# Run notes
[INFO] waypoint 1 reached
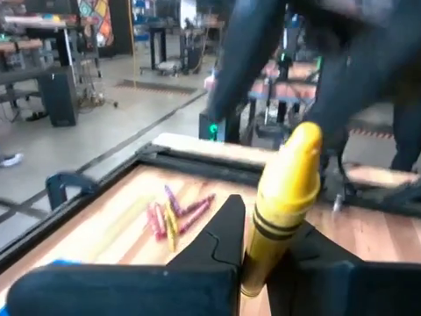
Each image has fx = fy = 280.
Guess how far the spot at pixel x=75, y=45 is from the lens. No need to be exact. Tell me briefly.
Roughly 4.1 metres from the viewpoint.
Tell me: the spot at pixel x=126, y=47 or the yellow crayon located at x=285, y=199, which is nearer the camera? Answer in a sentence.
The yellow crayon located at x=285, y=199 is nearer.
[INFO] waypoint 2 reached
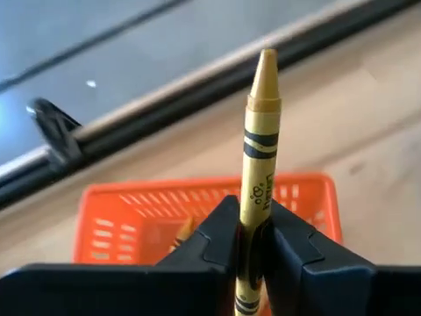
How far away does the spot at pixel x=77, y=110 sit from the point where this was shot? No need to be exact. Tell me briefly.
Looks like 1.5 metres.
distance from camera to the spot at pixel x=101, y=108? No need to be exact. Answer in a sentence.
The depth is 1.4 metres.
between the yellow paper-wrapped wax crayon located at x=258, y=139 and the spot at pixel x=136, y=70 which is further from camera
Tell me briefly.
the spot at pixel x=136, y=70
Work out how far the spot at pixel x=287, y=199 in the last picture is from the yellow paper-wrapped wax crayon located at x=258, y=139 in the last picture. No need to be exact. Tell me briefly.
Just about 0.1 metres.
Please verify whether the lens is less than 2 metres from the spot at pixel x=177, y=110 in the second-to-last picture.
no
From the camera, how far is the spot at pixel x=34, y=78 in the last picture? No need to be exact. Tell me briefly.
Looks like 1.6 metres.
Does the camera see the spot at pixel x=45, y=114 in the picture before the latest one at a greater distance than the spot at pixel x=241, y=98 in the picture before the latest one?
yes
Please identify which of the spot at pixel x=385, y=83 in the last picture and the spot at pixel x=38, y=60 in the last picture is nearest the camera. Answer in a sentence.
The spot at pixel x=385, y=83 in the last picture is closest.
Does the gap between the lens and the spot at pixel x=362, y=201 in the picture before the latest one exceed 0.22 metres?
yes
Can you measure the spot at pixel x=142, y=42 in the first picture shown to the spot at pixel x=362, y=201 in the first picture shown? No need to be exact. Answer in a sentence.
It's about 5.9 metres.
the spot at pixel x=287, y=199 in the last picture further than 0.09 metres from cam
yes
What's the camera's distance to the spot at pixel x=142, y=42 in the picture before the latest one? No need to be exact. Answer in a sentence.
I'd estimate 5.7 metres.
